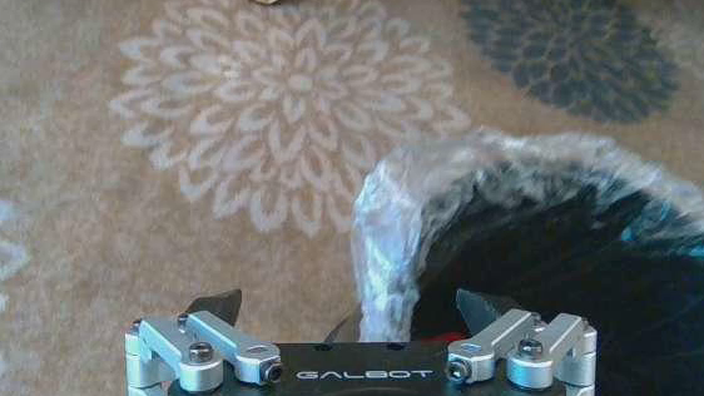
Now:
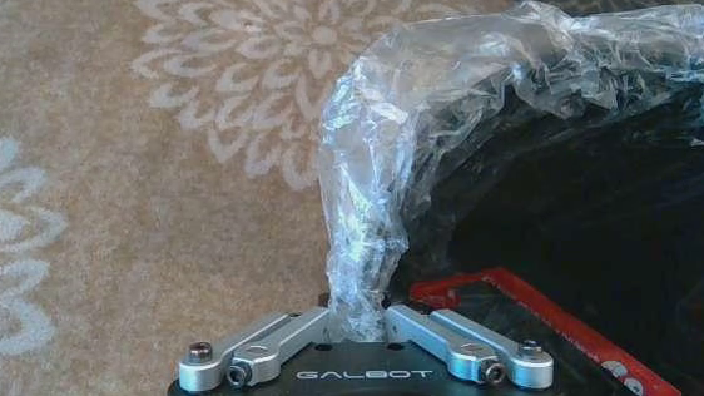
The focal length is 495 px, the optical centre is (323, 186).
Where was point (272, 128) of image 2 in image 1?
[242, 169]
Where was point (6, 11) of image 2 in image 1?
out of view
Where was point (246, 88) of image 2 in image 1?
[219, 130]
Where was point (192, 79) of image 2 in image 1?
[167, 120]
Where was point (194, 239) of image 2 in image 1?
[157, 277]
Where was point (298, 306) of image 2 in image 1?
hidden
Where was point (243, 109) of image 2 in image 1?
[215, 150]
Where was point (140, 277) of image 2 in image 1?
[99, 314]
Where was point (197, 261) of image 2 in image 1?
[157, 299]
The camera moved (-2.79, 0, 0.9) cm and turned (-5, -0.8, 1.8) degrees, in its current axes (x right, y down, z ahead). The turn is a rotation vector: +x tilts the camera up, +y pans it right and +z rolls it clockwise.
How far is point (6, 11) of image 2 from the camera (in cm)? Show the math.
In image 1: out of view, so can't triangulate
Depth by eye ≈ 57.0 cm
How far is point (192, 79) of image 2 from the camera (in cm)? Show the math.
In image 1: (167, 120)
Lens distortion: small
With the camera's turn undone = (167, 120) rotated by (5, 0.8, -1.8) degrees = (170, 81)
Parallax in x = 170 - 192 = -22 px
Pixels from centre = 170 - 323 = -153 px
Depth = (focal length × move right - pixels from centre × move ahead) / parallax = (495 × (-2.79) - (-153) × 0.9) / (-22) = (-1381.05 - (-137.7)) / (-22) = -1243.35 / (-22) = 56.5 cm
